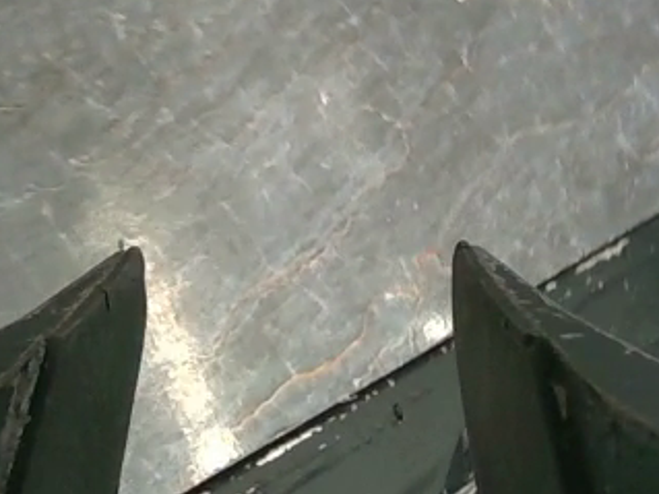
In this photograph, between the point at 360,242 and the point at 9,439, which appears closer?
the point at 9,439

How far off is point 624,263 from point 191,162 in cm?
25.1

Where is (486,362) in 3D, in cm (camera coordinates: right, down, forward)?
(2.3, 1.7, 12.3)

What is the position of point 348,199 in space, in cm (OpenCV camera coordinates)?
(0.8, -2.1, 35.9)

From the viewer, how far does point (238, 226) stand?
1.091 feet

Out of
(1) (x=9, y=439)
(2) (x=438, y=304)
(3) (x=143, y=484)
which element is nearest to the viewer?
(1) (x=9, y=439)

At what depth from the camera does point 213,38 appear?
1.076 ft

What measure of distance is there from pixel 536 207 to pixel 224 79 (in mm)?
178

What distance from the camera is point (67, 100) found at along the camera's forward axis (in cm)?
29.8

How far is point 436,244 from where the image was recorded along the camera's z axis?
38.3cm

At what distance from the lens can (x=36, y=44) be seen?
29.2 centimetres

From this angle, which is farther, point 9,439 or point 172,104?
point 172,104

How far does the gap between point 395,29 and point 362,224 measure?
9.3 cm

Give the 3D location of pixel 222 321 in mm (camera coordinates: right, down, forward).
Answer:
(-43, 29, 329)

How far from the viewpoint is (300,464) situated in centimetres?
34.4

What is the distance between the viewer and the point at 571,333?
4.09 inches

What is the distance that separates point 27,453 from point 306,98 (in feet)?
0.909

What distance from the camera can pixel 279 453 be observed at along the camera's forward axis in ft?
1.116

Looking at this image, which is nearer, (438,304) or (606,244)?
(438,304)

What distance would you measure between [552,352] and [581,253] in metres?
0.350

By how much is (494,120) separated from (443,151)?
0.037 m

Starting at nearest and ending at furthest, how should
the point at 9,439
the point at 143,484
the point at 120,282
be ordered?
the point at 9,439, the point at 120,282, the point at 143,484

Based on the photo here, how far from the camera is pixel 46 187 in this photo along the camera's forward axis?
0.295m
